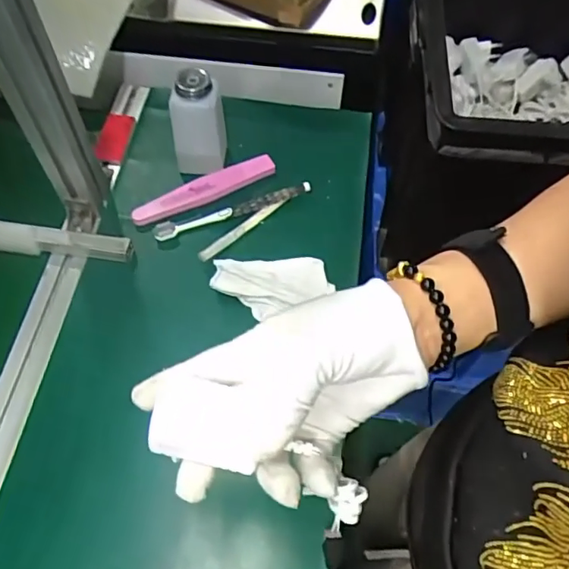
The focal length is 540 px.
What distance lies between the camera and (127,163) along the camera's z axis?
2.182 ft

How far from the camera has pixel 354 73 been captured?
0.766 m

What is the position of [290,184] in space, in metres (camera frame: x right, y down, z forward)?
(0.007, -0.116, 0.627)

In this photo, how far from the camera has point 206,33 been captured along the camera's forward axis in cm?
75.0

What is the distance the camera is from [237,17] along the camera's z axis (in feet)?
2.366

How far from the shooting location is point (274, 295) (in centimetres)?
54.7

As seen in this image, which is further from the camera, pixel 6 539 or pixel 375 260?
pixel 375 260

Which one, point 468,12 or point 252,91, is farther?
point 252,91

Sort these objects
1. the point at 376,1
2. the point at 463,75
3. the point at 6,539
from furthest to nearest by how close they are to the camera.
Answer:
the point at 463,75 → the point at 376,1 → the point at 6,539

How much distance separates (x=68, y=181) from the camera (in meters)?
0.565

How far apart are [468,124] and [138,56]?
0.515 m

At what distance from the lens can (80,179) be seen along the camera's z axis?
1.849ft

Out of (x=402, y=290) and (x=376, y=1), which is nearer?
(x=402, y=290)

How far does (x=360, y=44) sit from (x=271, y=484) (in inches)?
25.58

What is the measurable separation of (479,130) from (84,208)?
16.25 inches

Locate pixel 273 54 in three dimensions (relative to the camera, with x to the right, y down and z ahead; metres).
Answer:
(-0.015, -0.322, 0.752)

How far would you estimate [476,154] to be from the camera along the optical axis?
1.694 feet

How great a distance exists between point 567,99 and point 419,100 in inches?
8.29

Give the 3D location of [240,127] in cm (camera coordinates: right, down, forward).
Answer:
(-5.5, -19.6, 67.5)

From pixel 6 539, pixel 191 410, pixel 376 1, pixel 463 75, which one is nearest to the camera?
pixel 191 410

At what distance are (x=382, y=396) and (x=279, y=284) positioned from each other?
27.6 centimetres

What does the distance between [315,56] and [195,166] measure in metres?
0.256

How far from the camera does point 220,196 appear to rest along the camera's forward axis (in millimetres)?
626
